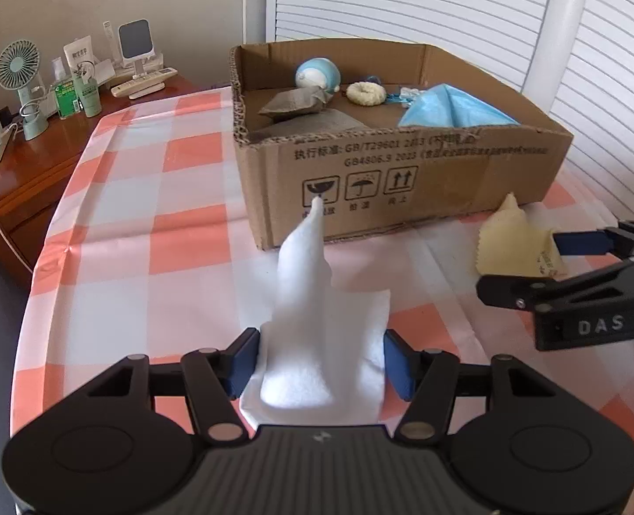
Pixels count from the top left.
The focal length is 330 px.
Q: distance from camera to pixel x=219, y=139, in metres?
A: 0.285 m, roughly.
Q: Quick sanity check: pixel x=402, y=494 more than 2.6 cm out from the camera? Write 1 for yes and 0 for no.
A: 1
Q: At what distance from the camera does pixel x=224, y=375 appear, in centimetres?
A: Depth: 9.5 cm.
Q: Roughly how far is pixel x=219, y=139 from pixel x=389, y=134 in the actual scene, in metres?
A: About 0.190 m apart.
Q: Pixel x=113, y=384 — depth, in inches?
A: It's roughly 2.9 in from the lens.
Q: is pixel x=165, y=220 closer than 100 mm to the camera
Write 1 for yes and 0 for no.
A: 0
